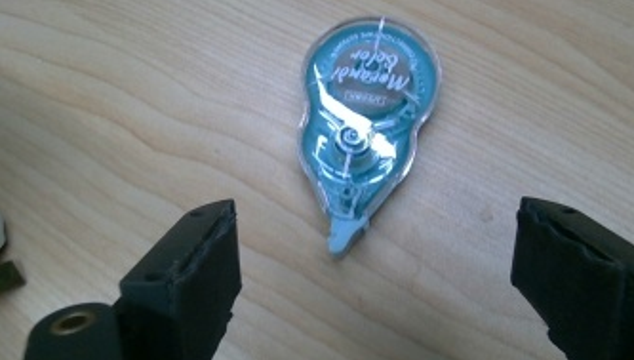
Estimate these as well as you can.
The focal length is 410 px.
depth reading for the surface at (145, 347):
0.066m
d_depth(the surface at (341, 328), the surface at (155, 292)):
0.066m
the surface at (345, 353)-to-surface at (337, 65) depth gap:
0.022m
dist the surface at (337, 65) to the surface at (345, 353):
0.098m
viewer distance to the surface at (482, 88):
0.159m
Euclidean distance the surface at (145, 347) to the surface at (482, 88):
0.145m
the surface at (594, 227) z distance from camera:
0.076m
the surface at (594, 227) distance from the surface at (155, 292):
0.080m
